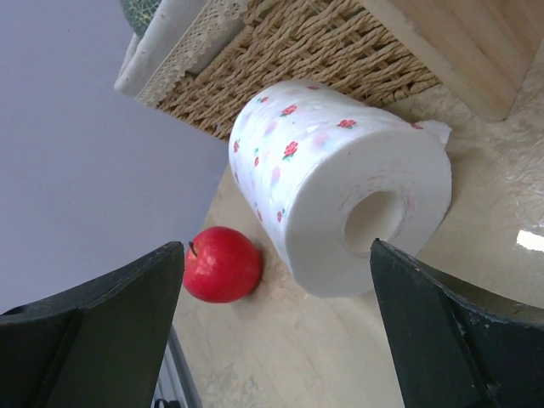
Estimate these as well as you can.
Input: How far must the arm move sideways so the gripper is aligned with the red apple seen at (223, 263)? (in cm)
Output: left: 5.0 centimeters
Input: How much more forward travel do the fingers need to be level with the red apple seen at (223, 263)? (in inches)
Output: roughly 3.1 inches
